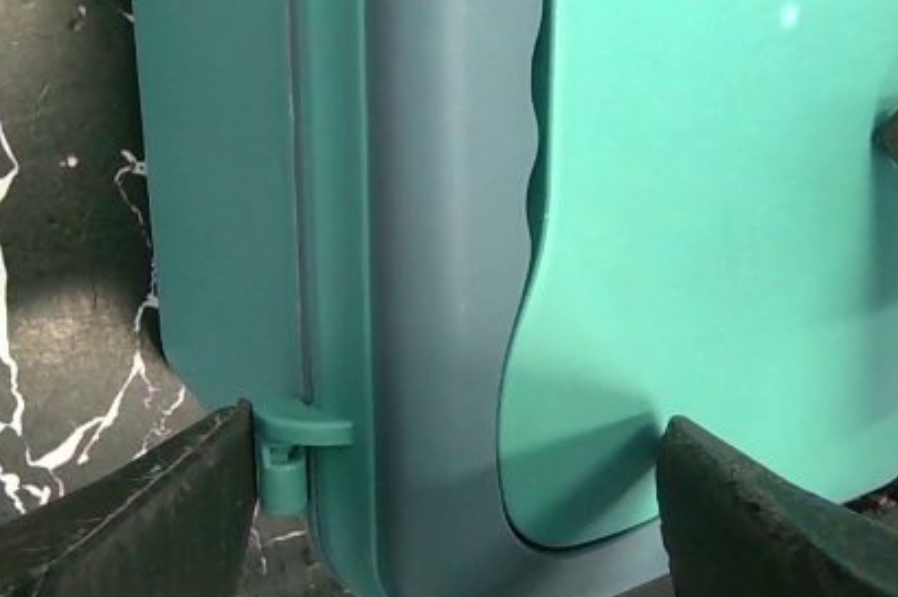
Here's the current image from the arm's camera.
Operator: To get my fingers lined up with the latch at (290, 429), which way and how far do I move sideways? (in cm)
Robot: 2.5 cm to the left, more or less.
